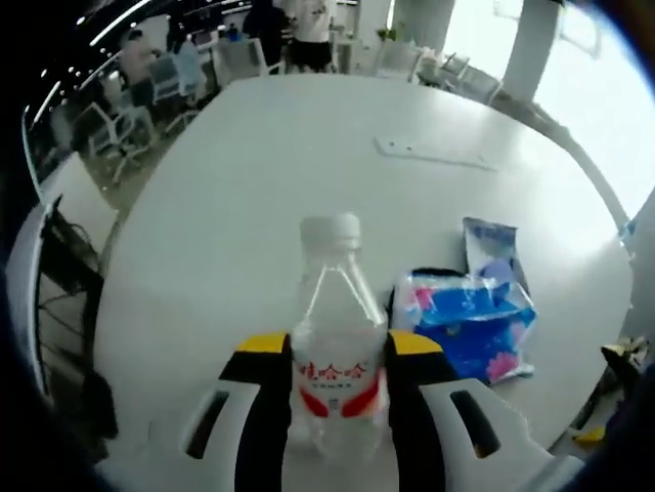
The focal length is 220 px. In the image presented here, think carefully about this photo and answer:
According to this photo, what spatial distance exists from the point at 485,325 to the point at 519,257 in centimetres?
19.7

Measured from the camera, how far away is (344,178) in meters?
0.303

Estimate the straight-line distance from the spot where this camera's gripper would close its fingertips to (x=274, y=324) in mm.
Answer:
88

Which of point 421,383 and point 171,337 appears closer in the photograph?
point 421,383

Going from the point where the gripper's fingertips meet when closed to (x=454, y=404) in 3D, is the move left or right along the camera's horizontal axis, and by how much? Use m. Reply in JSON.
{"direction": "right", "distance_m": 0.043}

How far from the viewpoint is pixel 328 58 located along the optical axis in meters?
1.751

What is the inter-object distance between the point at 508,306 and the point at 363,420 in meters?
0.158

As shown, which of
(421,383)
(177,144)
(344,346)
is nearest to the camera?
(421,383)

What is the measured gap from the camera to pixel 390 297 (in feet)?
0.683

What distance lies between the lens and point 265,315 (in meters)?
0.191

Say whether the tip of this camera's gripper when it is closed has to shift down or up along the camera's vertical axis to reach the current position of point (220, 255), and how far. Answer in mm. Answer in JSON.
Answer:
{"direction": "up", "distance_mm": 33}

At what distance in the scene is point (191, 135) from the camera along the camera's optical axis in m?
0.376

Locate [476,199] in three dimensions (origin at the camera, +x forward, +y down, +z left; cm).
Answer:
(30.8, -6.9, -23.8)

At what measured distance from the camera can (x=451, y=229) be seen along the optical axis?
0.266 m

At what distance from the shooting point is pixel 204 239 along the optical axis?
232 mm

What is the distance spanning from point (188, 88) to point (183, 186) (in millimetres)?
2345

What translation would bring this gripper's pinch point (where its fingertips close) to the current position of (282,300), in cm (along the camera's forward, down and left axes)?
(7.7, 0.8, 4.9)

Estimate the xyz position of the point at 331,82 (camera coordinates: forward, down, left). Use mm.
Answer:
(594, -531, 16)

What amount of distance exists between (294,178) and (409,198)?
0.545ft

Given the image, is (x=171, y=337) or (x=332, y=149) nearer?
(x=171, y=337)

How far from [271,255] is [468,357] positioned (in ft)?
0.713

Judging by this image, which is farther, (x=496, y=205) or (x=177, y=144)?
(x=177, y=144)

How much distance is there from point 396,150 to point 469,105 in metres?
0.709

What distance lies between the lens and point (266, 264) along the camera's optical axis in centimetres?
22.1

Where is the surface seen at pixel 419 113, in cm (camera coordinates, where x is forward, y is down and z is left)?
(49.1, -34.7, -22.8)

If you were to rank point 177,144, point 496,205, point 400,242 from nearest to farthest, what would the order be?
point 400,242 < point 496,205 < point 177,144

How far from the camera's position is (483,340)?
143mm
